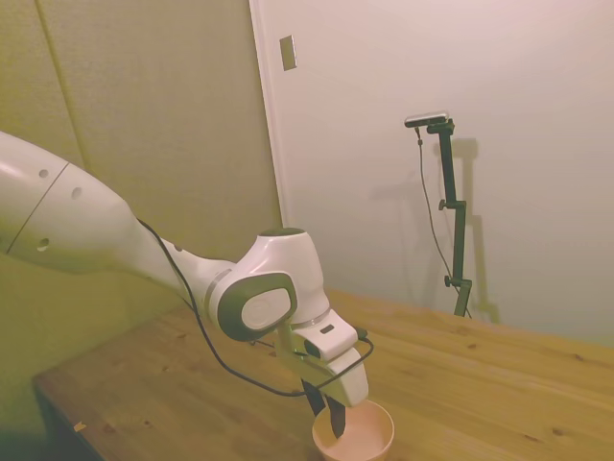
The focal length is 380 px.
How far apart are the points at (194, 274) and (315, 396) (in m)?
0.289
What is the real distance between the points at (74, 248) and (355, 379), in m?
0.377
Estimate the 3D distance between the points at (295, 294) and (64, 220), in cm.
28.0
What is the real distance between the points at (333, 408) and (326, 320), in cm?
14.4
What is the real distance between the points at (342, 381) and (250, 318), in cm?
15.3
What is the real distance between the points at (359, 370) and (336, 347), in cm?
5.0
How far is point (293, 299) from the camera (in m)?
0.503
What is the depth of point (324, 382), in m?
0.553
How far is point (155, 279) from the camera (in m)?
0.526
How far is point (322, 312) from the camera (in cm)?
54.7
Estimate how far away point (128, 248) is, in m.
0.458
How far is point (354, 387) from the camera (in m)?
0.512
